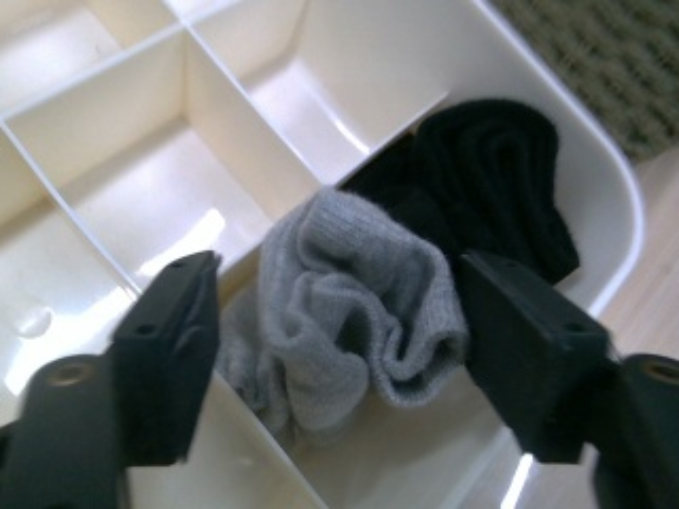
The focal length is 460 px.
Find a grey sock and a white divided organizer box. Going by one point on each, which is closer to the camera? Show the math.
Grey sock: pixel (359, 325), depth ≈ 9.8 cm
White divided organizer box: pixel (90, 138), depth ≈ 14.6 cm
Depths: 9.8 < 14.6
Closer: grey sock
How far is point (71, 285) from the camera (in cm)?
15.1
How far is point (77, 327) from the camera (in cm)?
14.8
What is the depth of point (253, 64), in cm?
18.4
